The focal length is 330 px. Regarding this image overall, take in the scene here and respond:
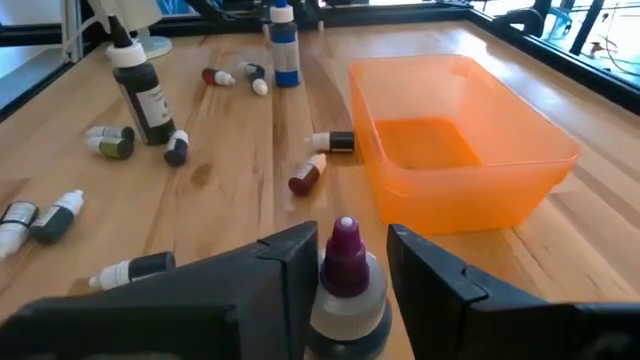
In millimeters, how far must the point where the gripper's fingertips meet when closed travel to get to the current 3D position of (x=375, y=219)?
145

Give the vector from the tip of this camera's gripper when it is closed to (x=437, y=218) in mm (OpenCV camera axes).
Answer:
(67, 7, 114)

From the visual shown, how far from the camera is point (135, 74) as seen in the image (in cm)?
28.7

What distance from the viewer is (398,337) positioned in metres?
0.18

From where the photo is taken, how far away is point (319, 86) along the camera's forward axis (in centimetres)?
43.8

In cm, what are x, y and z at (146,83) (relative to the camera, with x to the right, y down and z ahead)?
(-16.5, -9.0, 29.6)

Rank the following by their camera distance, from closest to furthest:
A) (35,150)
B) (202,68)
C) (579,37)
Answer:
1. (35,150)
2. (202,68)
3. (579,37)

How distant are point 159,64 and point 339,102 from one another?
0.31 meters

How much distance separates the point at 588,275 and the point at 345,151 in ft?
0.68

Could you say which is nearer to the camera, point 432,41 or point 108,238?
point 108,238

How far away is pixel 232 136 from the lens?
1.131 ft

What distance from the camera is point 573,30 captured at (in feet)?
9.77

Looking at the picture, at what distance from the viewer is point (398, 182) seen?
19.9 cm

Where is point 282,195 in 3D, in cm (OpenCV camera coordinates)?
(-3.6, 1.2, 27.4)

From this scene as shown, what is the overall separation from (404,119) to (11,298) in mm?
361

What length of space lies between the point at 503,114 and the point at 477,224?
10.8cm

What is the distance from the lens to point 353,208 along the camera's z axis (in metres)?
0.26

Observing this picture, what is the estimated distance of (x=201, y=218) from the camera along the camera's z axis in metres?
0.26

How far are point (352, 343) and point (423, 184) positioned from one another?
0.12m

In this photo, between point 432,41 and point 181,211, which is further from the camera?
point 432,41

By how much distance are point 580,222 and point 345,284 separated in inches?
9.66

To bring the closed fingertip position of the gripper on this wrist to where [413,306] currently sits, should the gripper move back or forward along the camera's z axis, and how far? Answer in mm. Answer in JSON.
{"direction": "back", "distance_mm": 27}

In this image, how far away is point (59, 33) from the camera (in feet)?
1.94

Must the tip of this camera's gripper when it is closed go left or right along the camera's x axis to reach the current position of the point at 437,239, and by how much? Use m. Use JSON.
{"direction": "right", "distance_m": 0.071}

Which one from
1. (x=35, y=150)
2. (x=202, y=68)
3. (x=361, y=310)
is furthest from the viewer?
(x=202, y=68)

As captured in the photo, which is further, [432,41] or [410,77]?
[432,41]

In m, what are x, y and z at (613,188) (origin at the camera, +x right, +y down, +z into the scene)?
(0.245, 0.006, 0.273)
